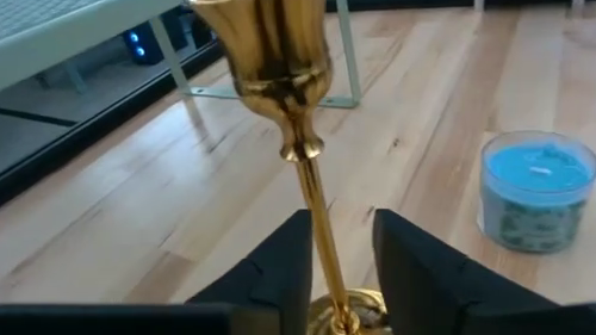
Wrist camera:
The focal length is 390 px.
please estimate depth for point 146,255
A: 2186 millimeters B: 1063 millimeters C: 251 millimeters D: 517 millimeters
C
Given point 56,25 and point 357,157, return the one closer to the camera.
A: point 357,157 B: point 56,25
B
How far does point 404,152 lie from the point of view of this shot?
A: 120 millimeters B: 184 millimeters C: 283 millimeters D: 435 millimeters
C
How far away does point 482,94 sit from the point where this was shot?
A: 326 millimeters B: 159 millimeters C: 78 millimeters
A
